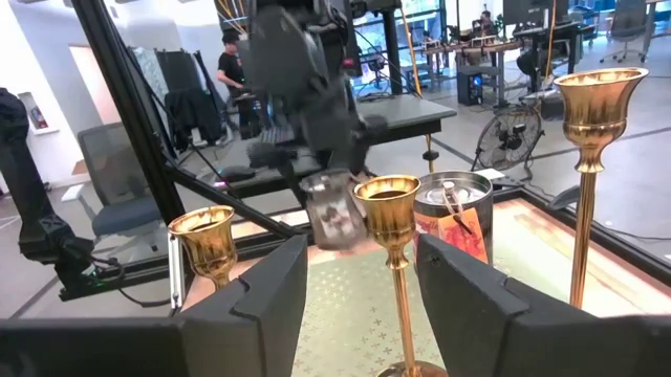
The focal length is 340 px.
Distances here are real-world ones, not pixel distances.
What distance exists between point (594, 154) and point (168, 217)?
683 millimetres

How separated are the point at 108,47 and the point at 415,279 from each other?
2.101ft

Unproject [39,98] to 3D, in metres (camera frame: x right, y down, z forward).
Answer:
(-3.763, -1.162, 4.307)

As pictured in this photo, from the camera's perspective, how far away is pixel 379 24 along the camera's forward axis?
135.8 centimetres

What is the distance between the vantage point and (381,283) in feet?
1.929

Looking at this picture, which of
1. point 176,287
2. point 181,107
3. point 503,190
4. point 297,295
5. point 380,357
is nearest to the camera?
point 297,295

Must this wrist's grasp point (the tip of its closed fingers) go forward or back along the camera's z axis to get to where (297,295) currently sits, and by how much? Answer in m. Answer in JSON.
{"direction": "back", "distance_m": 0.023}

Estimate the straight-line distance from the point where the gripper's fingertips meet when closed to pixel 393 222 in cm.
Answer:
5.6

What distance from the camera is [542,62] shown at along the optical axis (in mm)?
4285

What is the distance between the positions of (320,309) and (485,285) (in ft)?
1.699

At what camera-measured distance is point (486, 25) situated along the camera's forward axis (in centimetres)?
463.1

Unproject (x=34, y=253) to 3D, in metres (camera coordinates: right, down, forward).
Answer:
(-0.574, 0.124, 0.645)

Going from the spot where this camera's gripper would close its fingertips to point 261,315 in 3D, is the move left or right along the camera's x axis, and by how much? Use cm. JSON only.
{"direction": "left", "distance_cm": 2.3}

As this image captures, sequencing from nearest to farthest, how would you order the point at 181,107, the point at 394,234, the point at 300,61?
1. the point at 394,234
2. the point at 300,61
3. the point at 181,107

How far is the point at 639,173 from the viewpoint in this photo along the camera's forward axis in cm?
244.2

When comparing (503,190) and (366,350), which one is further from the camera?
(503,190)

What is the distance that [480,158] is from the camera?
2.739 m

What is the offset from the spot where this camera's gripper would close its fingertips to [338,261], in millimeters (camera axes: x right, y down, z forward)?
(-1, 124, 567)

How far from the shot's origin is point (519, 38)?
172.36 inches

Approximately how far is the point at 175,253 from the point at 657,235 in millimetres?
2354

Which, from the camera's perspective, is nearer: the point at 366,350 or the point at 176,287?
the point at 366,350

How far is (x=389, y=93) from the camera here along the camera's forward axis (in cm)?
149.0

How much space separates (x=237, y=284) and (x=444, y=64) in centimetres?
575.8

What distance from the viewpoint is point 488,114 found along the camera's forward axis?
4600 mm

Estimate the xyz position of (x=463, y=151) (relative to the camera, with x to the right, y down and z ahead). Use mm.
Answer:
(1339, -392, 3468)

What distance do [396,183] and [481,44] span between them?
539.4cm

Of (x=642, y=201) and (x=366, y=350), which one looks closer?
(x=366, y=350)
